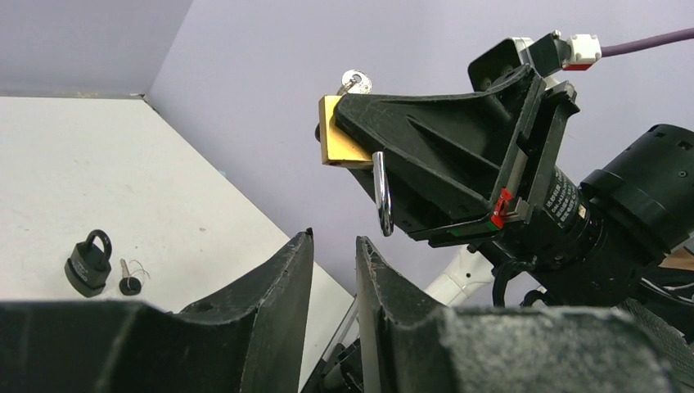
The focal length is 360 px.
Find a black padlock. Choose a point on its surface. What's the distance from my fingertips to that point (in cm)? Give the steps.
Where the fingertips would meet: pixel (332, 241), depth ≈ 14.9 cm
Black padlock: pixel (87, 265), depth ≈ 42.9 cm
Ahead = object depth - fingertip depth = 42.9 - 14.9 = 28.0 cm
Right of the fingertips ≈ -31.0 cm
Down from the fingertips ≈ 6.2 cm
Straight-line distance = √(ahead² + right² + down²) = √(28.0² + (-31.0)² + 6.2²) = 42.2 cm
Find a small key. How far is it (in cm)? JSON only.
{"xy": [128, 286], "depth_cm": 48.1}
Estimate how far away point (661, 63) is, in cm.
62.0
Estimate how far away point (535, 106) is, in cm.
18.6
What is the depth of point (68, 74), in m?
0.70
